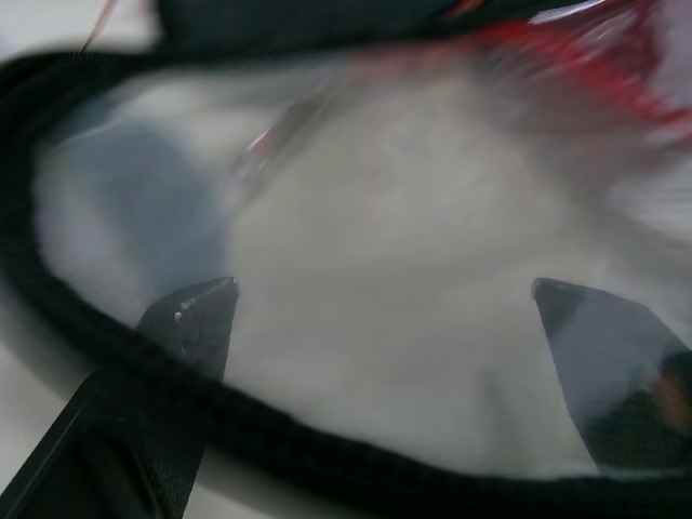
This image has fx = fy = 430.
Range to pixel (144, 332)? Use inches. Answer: 2.8 in from the camera.
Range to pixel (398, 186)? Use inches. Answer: 6.1 in from the camera.
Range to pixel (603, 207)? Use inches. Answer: 5.5 in from the camera.
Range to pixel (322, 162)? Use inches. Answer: 6.4 in from the camera.
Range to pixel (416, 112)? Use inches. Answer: 6.5 in from the camera.
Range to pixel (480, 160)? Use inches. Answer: 6.1 in from the camera.
